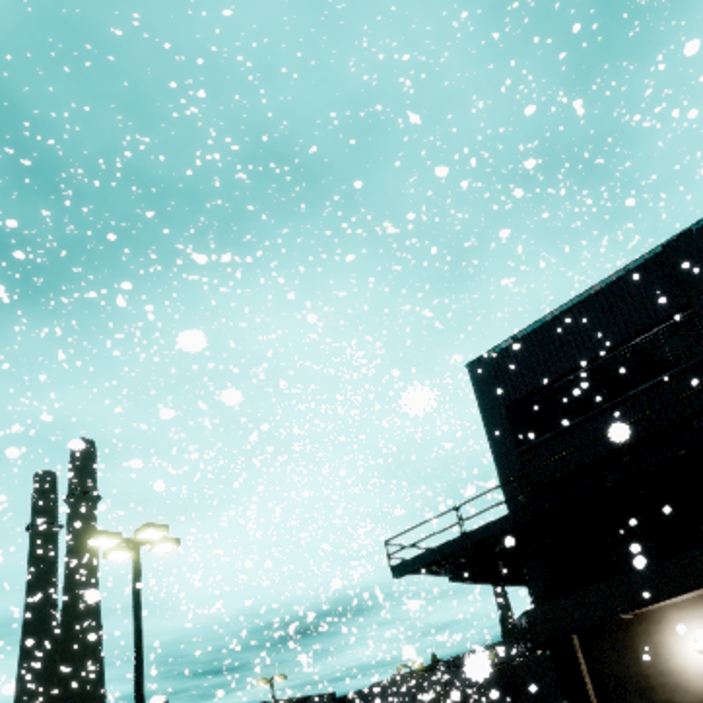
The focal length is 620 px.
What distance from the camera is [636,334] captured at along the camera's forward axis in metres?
19.0

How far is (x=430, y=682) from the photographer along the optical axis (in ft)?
226

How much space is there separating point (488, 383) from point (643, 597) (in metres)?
9.63

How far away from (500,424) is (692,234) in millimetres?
8663

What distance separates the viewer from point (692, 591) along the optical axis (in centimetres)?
1396

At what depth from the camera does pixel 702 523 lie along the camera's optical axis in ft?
51.0

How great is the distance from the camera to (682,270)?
1837 cm

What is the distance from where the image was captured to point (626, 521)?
56.1 feet

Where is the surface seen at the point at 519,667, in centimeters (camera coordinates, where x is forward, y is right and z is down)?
(2581, 771, 1458)

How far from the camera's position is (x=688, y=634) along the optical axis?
14756 mm

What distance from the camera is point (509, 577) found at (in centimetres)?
2316

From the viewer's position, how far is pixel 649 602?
1462 cm

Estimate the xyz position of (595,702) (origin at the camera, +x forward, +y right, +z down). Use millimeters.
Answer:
(15822, 7074, 10237)

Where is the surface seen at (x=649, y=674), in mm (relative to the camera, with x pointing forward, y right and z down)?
(15095, 8342, 9078)
